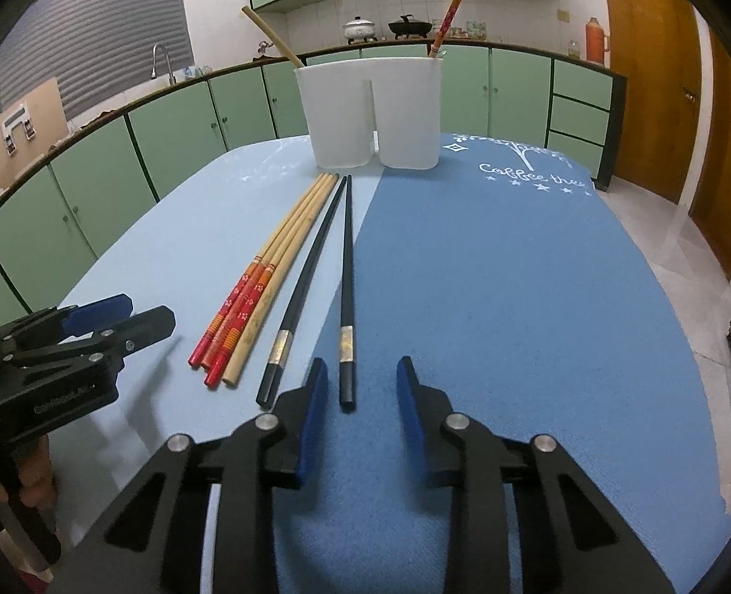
(1) I want to know how far the spot at (368, 111) is from the camera. Use meters. Digits only.
Solution: 0.262
(2) Kindly provide the distance between the white two-part holder at (368, 117) and the darker blue mat at (505, 268). Use meters. Digits only.
Solution: 0.213
(3) How far into the scene is the spot at (593, 253), counting from the camera? Use meters. Digits only.
Solution: 0.173
(4) Which has the larger distance to the camera, the white two-part holder at (368, 117) or the darker blue mat at (505, 268)?
Solution: white two-part holder
(5) I want to know how far the spot at (458, 97) is from the camera. Use meters. Digits only.
Solution: 1.414
(6) depth from camera for the spot at (330, 416)
Use meters. Digits only.
Solution: 0.116
(7) Distance between the spot at (577, 322) and the spot at (156, 104) please
Use meters. Digits only.
Solution: 1.660
(8) Tell me if the spot at (577, 322) is nearer to the camera than 0.3 m. Return a boolean.
Solution: true
